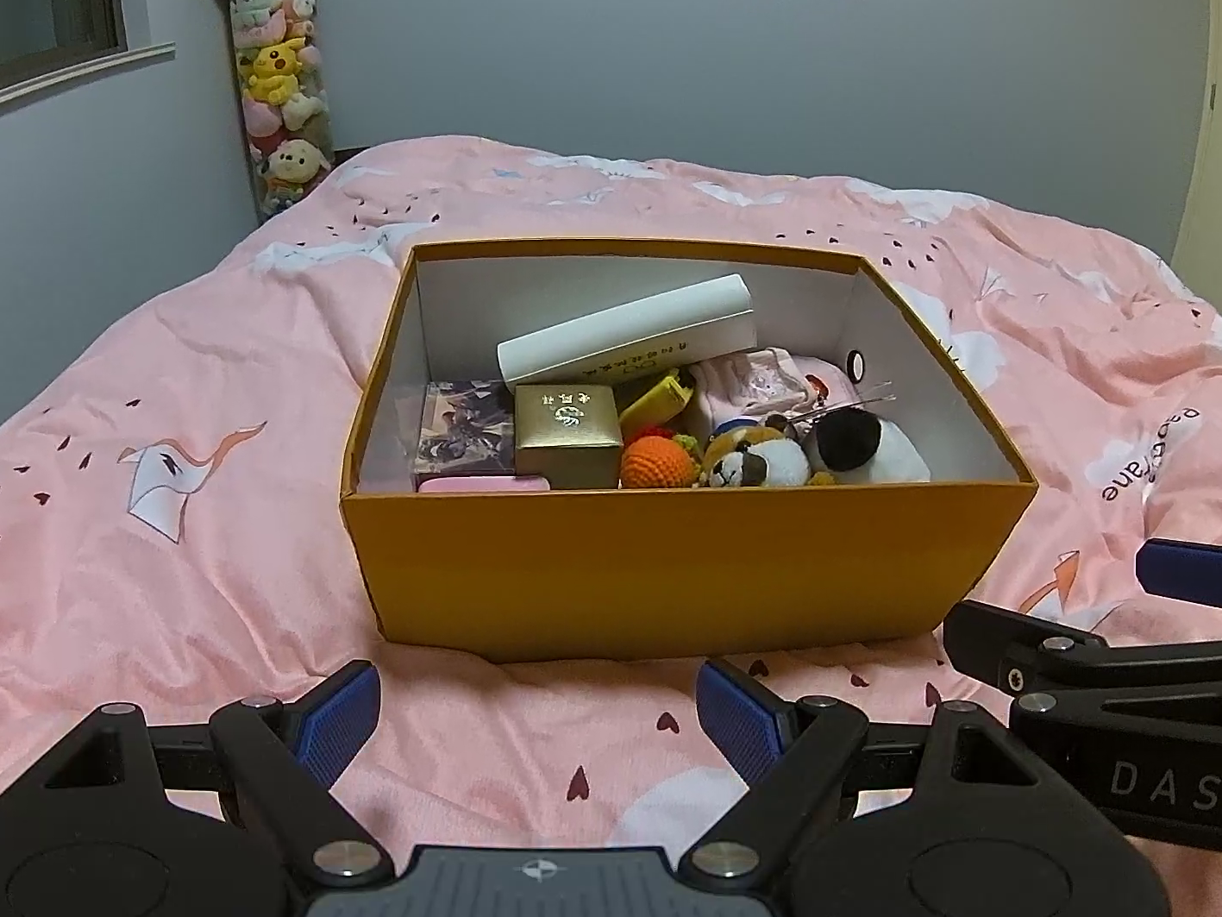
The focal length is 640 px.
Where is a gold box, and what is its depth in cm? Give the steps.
Pixel: (567, 436)
Edge pixels: (514, 437), (622, 437)
Size in pixels = 622 − 514 = 108 px
Real size ≈ 5.3 cm
Distance from the camera = focal length × real size / size in pixels = 640 × 5.3 / 108 = 31.4 cm
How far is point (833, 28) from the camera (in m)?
1.018
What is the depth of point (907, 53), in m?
1.007
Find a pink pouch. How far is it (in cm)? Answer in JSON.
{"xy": [753, 380], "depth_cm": 33.4}
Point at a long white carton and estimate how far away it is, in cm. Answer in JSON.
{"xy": [623, 329], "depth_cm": 32.8}
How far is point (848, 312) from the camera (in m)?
0.348
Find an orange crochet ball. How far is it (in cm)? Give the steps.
Pixel: (657, 465)
Edge pixels: (620, 463), (693, 461)
Size in pixels = √((693 − 620)² + (463 − 461)²) = 73 px
Real size ≈ 3.5 cm
Distance from the camera = focal length × real size / size in pixels = 640 × 3.5 / 73 = 30.7 cm
